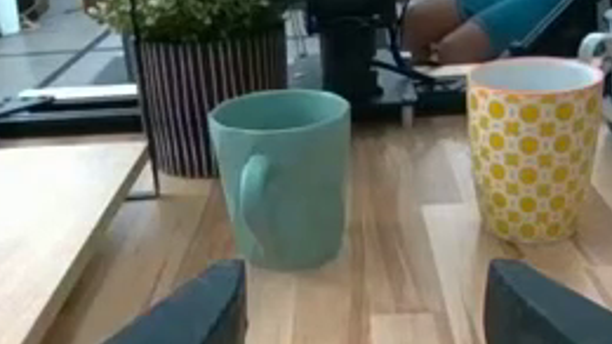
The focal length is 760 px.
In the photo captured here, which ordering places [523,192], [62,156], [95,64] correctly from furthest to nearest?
[95,64], [62,156], [523,192]

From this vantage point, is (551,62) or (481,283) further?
(551,62)

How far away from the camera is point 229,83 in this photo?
2.031ft

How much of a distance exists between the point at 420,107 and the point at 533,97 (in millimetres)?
291

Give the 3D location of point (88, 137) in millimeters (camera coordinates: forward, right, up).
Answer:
(764, -218, 34)

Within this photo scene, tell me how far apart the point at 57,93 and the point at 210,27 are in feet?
1.062

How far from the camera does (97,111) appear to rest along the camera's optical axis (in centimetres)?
77.8

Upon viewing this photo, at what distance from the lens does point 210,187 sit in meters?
0.615

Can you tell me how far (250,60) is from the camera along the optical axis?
618 millimetres

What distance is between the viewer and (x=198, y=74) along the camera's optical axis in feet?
2.010

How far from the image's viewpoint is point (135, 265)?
502 mm

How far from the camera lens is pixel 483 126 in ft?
1.593

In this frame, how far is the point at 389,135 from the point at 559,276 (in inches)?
10.71

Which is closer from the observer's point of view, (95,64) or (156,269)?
(156,269)

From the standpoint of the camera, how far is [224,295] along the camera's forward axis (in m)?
0.092

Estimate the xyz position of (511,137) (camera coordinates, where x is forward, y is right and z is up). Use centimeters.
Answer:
(47.2, 12.7, 2.1)

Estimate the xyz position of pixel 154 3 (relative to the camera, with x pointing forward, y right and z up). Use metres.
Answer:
(0.585, -0.117, 0.129)

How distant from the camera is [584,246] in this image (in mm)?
483

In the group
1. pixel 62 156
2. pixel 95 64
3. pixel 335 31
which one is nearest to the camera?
pixel 62 156

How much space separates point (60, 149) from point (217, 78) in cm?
13.4

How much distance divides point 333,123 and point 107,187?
0.164 meters

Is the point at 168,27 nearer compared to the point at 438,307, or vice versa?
the point at 438,307

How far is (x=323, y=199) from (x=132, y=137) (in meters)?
0.343
